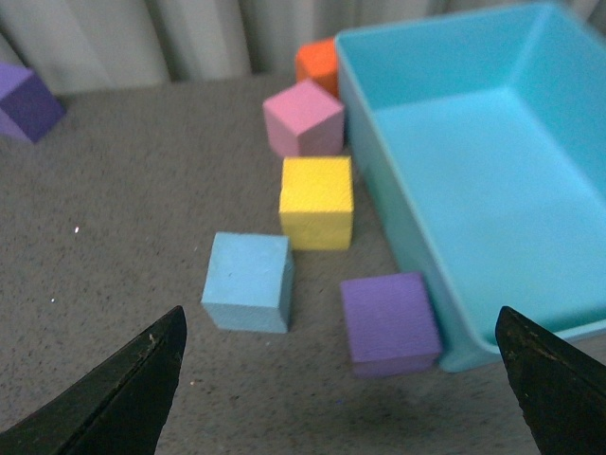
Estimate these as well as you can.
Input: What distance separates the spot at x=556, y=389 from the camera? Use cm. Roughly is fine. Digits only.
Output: 8
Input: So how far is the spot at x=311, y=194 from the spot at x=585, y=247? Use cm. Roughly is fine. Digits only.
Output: 26
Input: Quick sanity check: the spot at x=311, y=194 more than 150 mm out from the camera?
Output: yes
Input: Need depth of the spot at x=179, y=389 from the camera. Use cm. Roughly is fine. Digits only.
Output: 30
